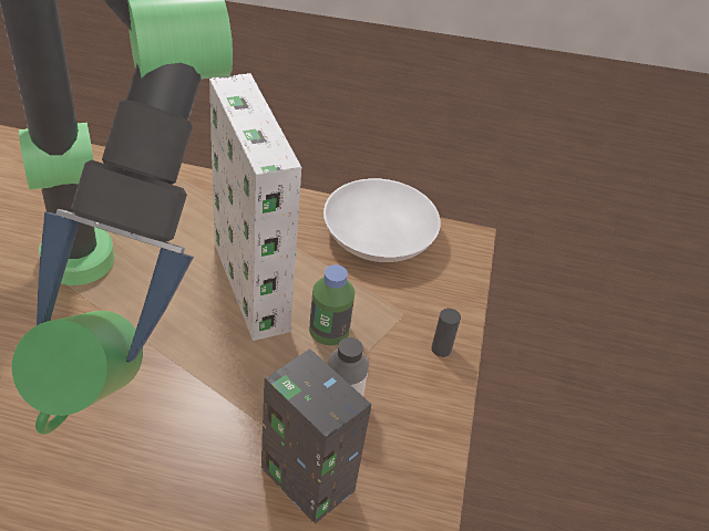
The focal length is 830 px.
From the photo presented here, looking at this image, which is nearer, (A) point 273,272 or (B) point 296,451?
(B) point 296,451

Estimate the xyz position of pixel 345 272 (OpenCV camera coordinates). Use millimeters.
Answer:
(-12, 9, 1071)

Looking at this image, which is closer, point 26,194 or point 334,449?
point 334,449

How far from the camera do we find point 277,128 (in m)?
0.982

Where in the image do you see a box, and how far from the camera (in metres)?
[312, 434], 0.836 metres

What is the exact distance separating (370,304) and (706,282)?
67.39 inches

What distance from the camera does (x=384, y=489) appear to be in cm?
98.2

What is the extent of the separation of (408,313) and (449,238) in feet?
0.597

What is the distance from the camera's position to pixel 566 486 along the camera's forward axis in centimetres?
197.8

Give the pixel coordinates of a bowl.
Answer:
(381, 219)

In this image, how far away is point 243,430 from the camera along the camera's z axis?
1020 mm

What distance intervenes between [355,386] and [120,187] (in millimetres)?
411

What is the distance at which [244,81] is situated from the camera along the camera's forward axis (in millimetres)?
1046

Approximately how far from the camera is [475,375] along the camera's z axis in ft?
3.669

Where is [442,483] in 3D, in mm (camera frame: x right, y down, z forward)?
(106, 264, 995)

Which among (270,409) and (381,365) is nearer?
(270,409)

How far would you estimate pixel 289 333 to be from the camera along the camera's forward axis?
1138 mm

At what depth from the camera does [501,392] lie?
2159 millimetres

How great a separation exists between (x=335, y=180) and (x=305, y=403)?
6.266 ft

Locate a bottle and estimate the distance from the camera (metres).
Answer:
[331, 306], 1.074 metres
